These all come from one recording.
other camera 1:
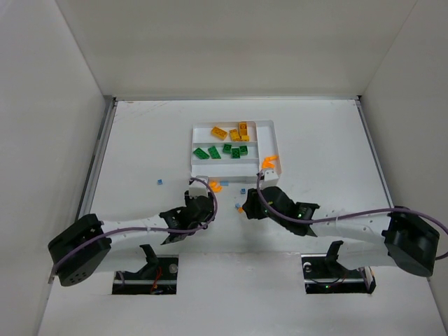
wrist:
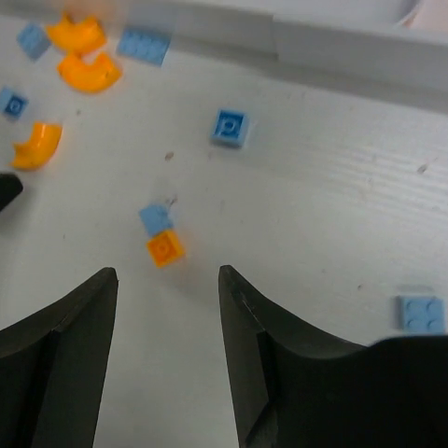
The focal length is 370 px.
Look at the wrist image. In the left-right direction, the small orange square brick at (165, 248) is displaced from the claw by 0.3 centimetres to the left.
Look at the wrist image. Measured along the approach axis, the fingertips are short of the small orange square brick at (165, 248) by 4.0 centimetres.
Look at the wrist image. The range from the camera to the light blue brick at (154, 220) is 20.1 centimetres.
